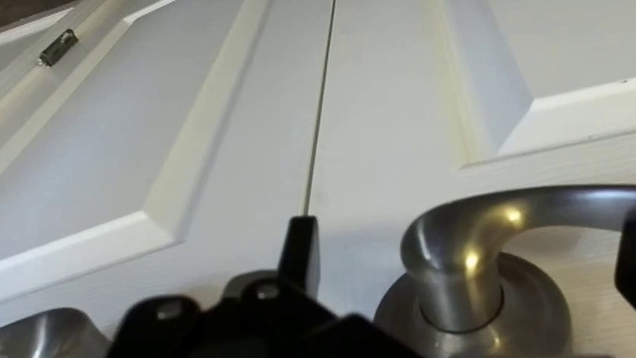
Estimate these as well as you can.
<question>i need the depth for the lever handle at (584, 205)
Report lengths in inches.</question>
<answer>5.9 in</answer>
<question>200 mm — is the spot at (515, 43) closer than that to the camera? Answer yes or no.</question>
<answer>no</answer>
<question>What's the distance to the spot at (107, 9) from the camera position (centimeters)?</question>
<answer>101.4 cm</answer>
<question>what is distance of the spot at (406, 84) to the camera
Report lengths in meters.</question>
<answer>0.340 m</answer>
